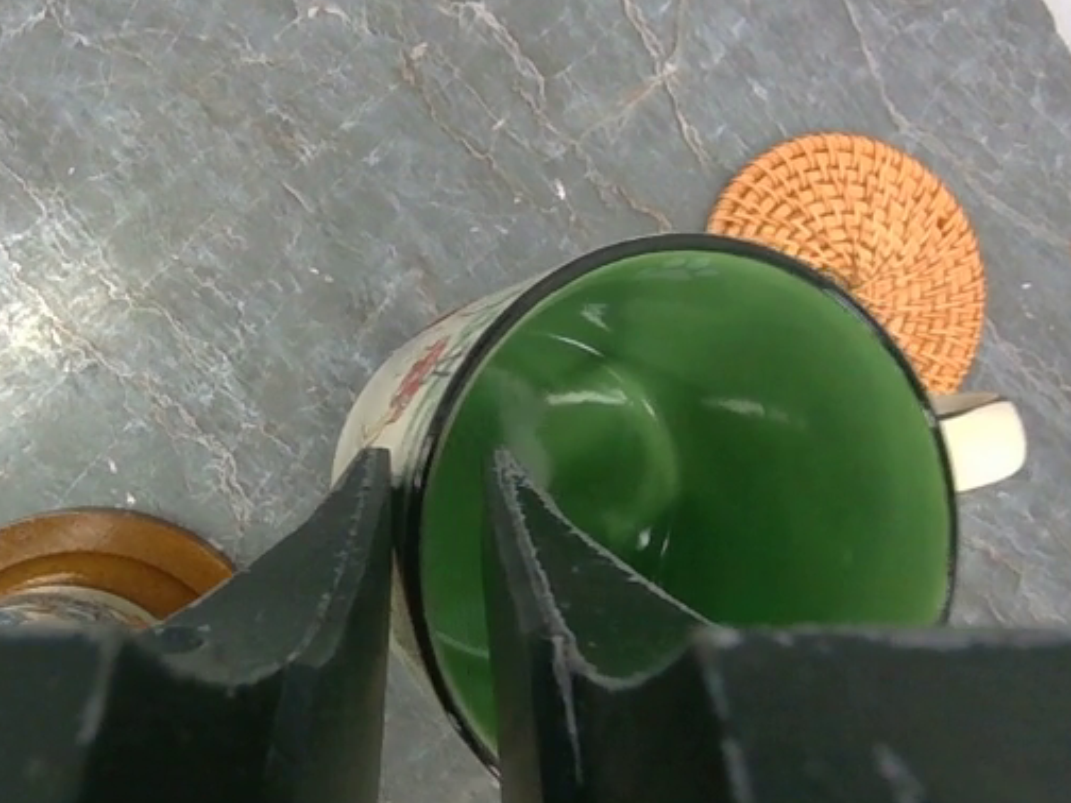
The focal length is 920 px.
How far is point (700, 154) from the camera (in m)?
0.289
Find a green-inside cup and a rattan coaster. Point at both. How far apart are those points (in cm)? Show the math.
Green-inside cup: pixel (710, 442), depth ≈ 20.1 cm
Rattan coaster: pixel (853, 247), depth ≈ 29.0 cm
Offset in the image plane ≈ 8.9 cm
Depth offset = 29.0 − 20.1 = 8.9 cm
Total distance = √(offset in the image plane² + depth offset²) = √(8.9² + 8.9²) = 12.6 cm
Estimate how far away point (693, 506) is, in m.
0.207
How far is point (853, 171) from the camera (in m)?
0.292
